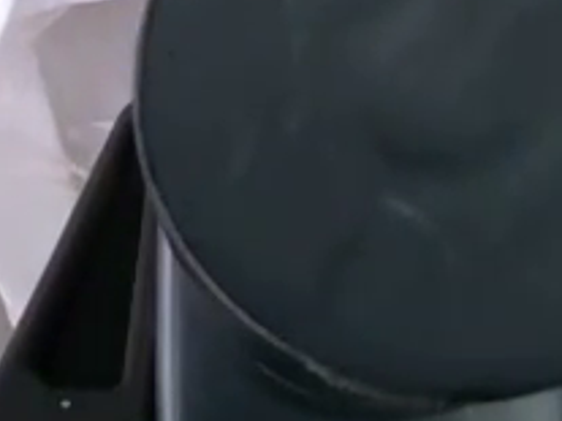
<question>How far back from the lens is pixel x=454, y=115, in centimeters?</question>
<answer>6.0 cm</answer>
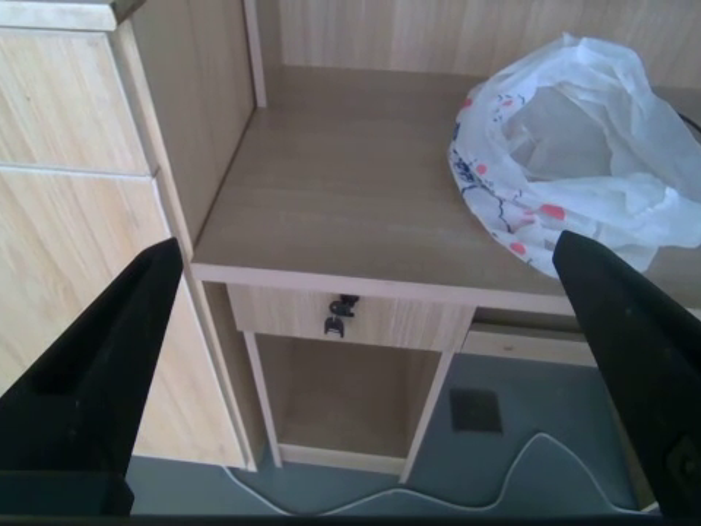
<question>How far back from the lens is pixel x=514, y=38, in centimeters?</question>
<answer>72.3 cm</answer>
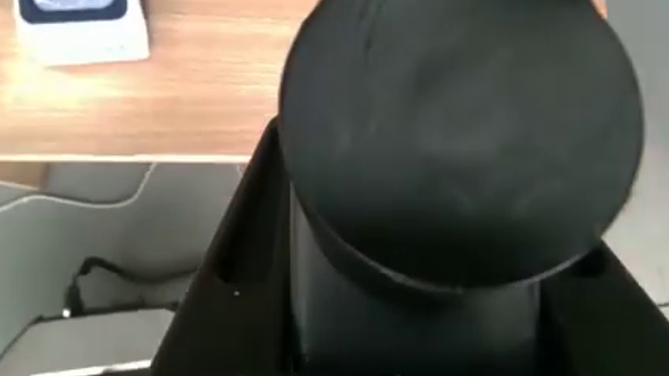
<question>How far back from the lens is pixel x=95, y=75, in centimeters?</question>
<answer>48.4 cm</answer>
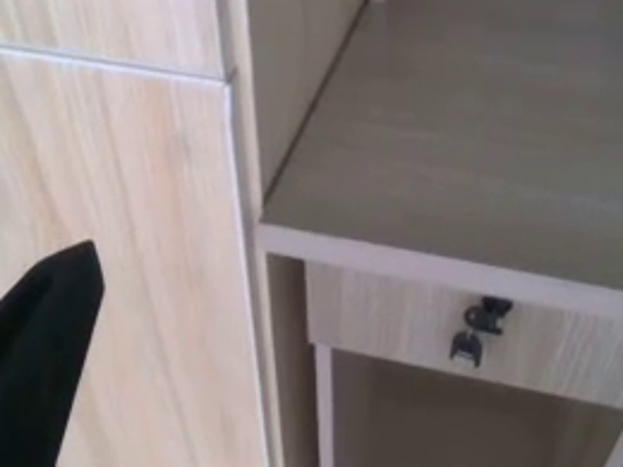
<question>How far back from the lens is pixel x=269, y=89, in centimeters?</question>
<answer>52.2 cm</answer>
